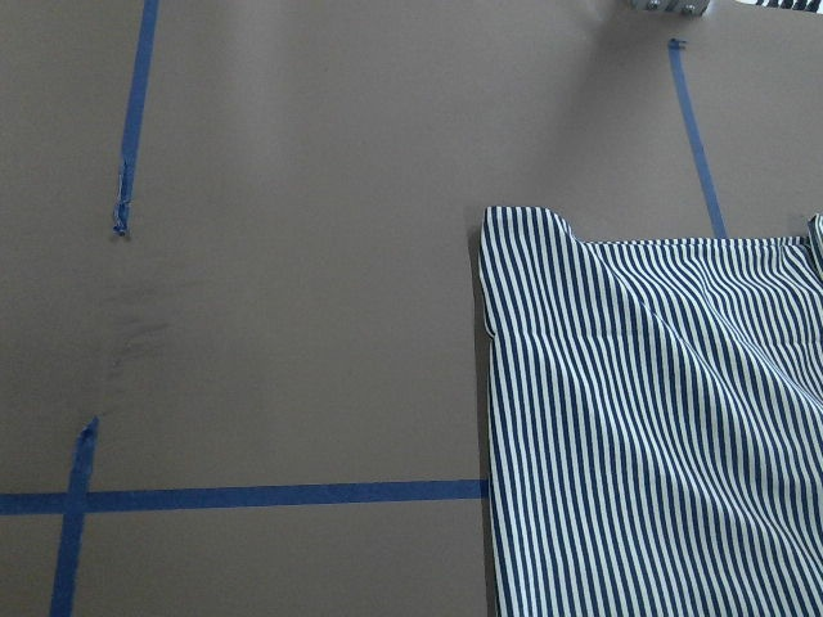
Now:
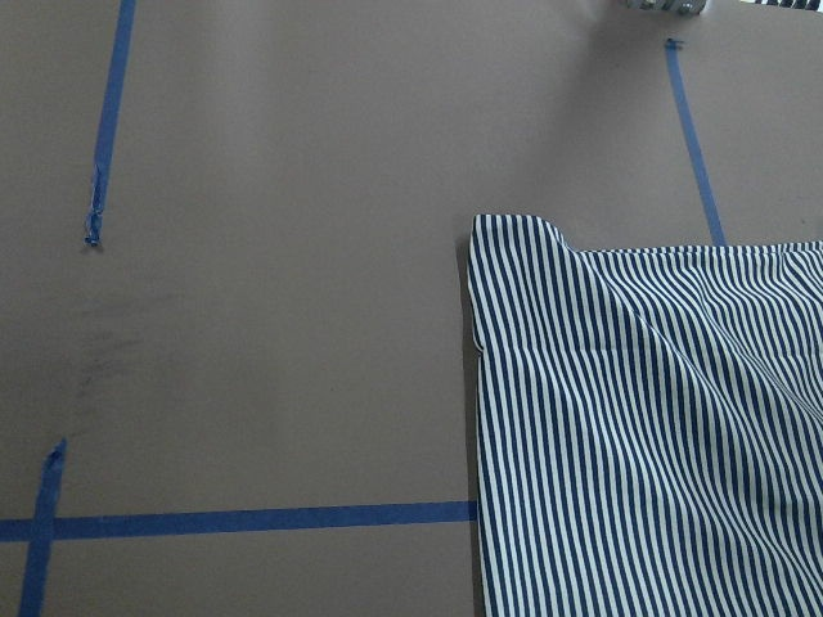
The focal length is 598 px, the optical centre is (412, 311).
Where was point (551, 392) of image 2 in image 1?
[559, 376]
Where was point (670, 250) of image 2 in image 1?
[673, 242]
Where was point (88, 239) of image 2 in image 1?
[116, 228]
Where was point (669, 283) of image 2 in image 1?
[672, 273]
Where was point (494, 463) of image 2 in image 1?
[505, 444]
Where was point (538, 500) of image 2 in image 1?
[547, 479]
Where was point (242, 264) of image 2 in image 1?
[263, 252]
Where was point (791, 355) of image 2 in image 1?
[789, 343]
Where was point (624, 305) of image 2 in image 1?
[629, 293]
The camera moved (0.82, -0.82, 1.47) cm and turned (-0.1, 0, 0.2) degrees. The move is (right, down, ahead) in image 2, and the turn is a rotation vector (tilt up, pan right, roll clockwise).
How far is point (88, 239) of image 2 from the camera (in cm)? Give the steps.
In image 1: (116, 228)
Lens distortion: small
Corrected for the turn = (116, 228) rotated by (0.1, 0, -0.2) degrees = (116, 228)
Shift in x = 116 − 88 = 28 px
Pixels from centre = 116 − 412 = -296 px
Depth = (focal length × move right − pixels from centre × move ahead) ÷ shift = (598 × 0.82 − (-296) × 1.47) ÷ 28 = (490.36 − (-435.12)) ÷ 28 = 925.48 ÷ 28 = 33.1 cm
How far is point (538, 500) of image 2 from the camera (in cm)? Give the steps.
In image 1: (547, 479)
Lens distortion: small
Corrected for the turn = (547, 479) rotated by (0.1, 0, -0.2) degrees = (548, 477)
Shift in y = 477 − 500 = -23 px
Pixels from centre = 477 − 311 = 166 px
Depth = (focal length × move down − pixels from centre × move ahead) ÷ shift = (598 × (-0.82) − 166 × 1.47) ÷ (-23) = (-490.36 − 244.02) ÷ (-23) = -734.38 ÷ (-23) = 31.9 cm
